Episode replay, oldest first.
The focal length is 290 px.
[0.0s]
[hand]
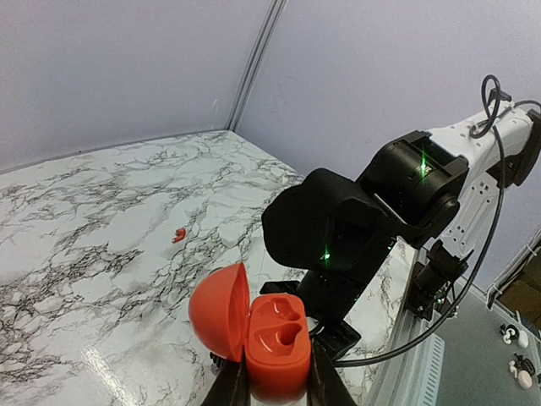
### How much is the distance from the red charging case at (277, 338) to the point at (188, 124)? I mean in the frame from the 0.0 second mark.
Roughly 0.833 m

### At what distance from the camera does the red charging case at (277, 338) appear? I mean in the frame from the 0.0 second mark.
Roughly 0.083 m

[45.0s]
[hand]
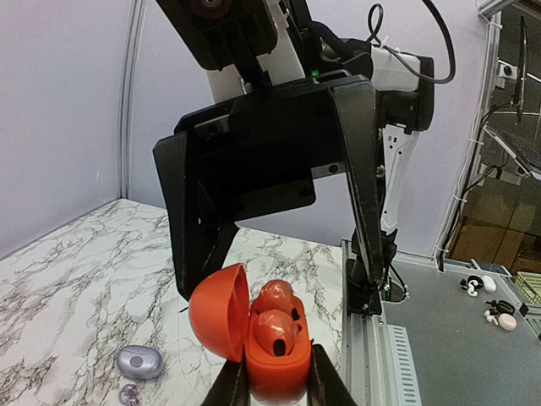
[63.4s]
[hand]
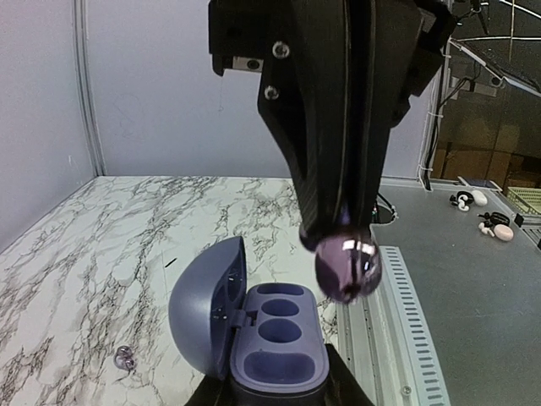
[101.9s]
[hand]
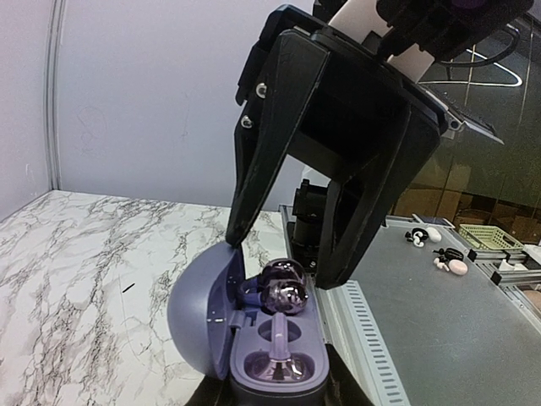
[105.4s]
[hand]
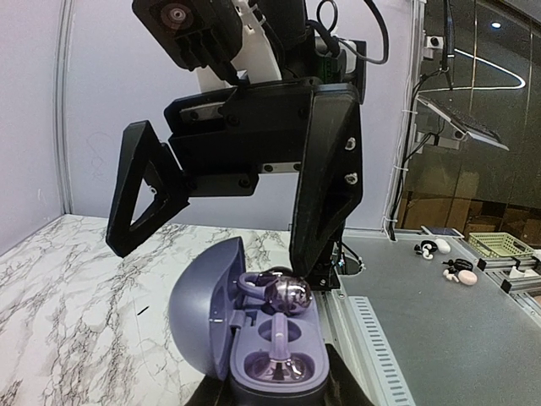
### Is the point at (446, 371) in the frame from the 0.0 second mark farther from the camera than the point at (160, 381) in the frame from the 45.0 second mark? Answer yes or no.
Yes

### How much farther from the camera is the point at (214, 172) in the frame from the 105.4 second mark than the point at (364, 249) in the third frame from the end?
0.123 m

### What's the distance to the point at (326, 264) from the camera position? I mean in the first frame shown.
Roughly 0.182 m

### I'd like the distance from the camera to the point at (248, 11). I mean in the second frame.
Roughly 0.089 m

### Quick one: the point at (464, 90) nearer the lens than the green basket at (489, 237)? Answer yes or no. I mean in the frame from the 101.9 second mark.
No

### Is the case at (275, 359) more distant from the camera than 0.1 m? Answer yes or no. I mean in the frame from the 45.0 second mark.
No

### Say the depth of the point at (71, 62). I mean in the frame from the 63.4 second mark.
Roughly 0.629 m

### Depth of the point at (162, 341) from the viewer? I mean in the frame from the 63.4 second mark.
Roughly 0.311 m

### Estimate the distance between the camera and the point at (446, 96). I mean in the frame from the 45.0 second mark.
Roughly 0.601 m

